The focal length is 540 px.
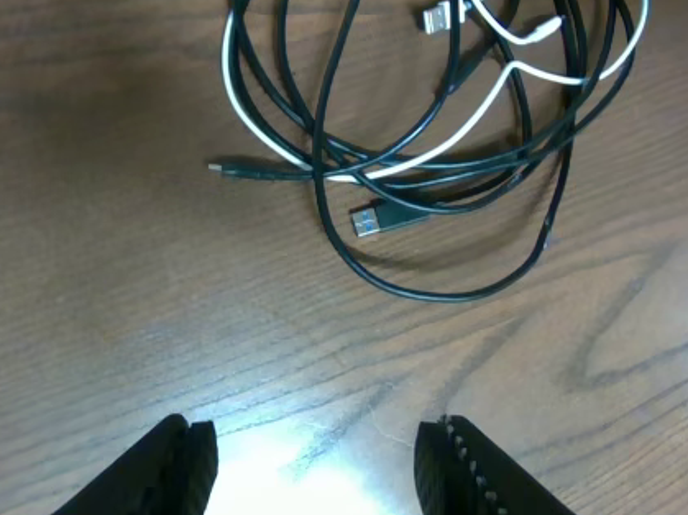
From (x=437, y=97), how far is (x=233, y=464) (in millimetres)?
216

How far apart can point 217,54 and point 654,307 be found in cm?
28.9

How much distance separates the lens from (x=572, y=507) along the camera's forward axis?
11.92 inches

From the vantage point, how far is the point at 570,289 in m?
0.31

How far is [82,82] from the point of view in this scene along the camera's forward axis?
241 millimetres

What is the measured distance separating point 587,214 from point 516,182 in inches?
2.04

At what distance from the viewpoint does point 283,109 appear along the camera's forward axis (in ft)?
0.87

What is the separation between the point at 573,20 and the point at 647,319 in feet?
0.60

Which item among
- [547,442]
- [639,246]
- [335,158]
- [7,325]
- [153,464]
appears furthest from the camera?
[639,246]

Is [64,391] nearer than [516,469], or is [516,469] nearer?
[516,469]

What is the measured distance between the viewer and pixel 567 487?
0.30 metres

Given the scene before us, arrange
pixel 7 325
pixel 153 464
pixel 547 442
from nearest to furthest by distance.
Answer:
pixel 153 464, pixel 7 325, pixel 547 442

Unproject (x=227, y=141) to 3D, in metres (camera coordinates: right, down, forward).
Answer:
(-0.057, -0.057, 0.259)

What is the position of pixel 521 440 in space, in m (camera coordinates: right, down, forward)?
(0.097, 0.100, 0.296)

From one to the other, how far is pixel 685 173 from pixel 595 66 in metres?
0.09

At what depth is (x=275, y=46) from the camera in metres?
0.27

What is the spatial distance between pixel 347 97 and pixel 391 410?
0.16 meters

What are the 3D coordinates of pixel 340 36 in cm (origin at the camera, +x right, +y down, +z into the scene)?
(-0.2, -11.4, 27.5)

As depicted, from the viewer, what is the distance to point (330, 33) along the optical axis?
27.8 centimetres

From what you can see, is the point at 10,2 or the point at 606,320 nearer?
the point at 10,2

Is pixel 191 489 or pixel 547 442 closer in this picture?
pixel 191 489

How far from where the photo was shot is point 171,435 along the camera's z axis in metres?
0.08

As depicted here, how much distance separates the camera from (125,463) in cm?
7.2
